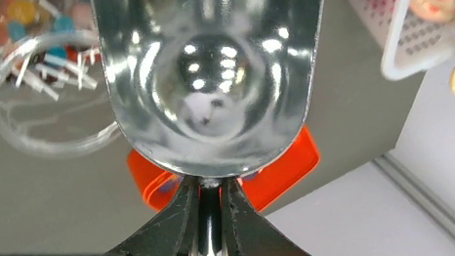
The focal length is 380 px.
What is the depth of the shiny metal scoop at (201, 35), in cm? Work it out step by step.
True size: about 5.9 cm
Edge pixels: (100, 35), (316, 35)
Size in the image = 316 - 100 = 216 px
Distance = focal length * true size / size in the image = 380 * 5.9 / 216 = 10.4 cm
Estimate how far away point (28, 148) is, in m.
0.235
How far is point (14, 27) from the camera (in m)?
0.236
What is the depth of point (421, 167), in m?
0.716
